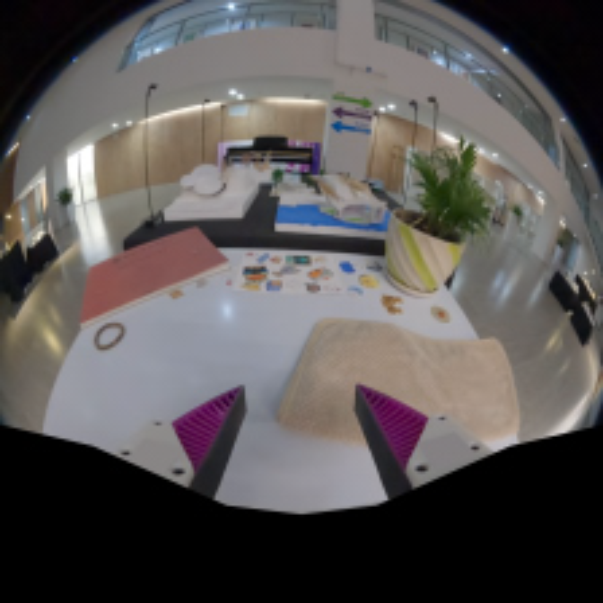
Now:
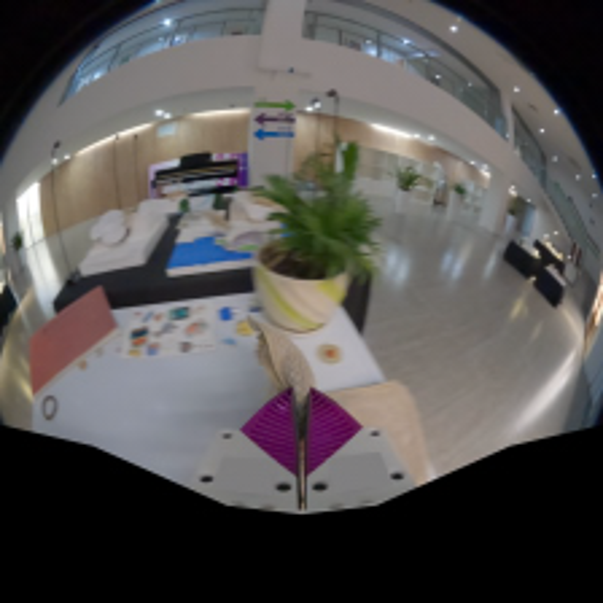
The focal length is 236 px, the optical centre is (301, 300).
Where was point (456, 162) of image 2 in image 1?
[515, 184]
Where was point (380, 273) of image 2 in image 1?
hidden
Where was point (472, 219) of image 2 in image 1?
[525, 243]
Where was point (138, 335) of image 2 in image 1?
[253, 272]
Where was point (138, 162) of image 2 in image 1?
[206, 139]
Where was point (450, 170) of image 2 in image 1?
[510, 191]
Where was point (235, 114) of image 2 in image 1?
[309, 104]
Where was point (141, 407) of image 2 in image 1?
[263, 336]
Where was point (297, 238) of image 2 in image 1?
[438, 206]
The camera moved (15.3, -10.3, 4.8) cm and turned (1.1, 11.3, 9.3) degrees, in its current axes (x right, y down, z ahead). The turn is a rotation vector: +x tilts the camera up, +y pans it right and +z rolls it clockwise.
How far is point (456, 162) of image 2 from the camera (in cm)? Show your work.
Match in image 1: (515, 184)
Lens distortion: too large to triangulate
Estimated depth ≈ 527.6 cm
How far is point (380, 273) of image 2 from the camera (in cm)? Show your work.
Match in image 1: hidden, so can't triangulate
Estimated depth ≈ 241.3 cm
